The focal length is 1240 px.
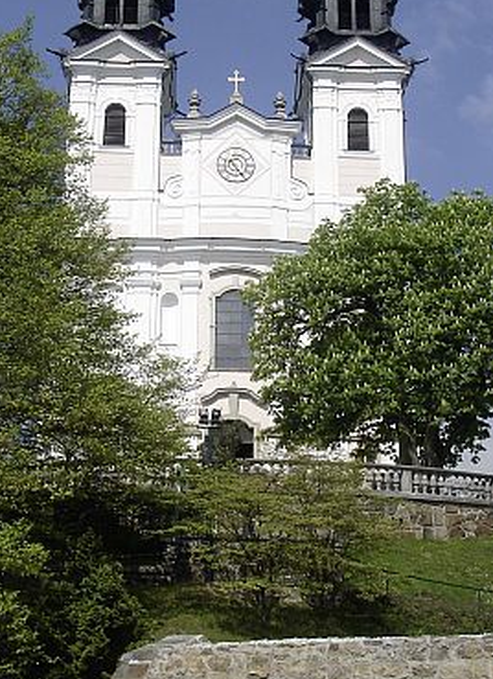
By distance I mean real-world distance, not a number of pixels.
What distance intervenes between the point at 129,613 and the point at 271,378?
14.4 metres

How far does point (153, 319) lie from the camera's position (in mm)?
45740

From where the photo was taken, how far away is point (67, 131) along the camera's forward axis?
26.5m

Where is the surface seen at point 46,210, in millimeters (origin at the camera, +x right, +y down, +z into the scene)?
(-3992, -2575, 24598)

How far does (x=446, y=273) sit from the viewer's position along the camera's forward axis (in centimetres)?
3429

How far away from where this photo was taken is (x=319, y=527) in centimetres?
2368

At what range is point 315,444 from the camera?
33.0 metres

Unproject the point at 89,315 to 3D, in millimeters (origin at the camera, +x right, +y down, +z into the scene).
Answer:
(-3075, -468, 24128)

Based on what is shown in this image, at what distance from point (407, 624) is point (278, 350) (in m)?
12.6

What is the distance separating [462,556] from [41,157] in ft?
41.6

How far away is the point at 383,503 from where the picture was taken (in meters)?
28.2

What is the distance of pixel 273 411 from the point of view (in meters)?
35.0

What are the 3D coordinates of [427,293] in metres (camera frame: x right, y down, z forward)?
(4.90, -1.25, 33.49)

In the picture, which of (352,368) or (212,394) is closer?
(352,368)

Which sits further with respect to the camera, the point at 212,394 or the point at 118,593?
the point at 212,394

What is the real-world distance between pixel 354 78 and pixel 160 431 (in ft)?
95.0

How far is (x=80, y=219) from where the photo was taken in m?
25.6

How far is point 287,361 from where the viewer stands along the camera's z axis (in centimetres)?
3460

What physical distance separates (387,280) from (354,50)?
18.0 m

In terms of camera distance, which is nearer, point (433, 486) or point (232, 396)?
point (433, 486)

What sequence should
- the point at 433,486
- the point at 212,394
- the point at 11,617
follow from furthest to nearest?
the point at 212,394 → the point at 433,486 → the point at 11,617

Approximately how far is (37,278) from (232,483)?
18.1ft

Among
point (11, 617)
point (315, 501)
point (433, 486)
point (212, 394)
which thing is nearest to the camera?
point (11, 617)
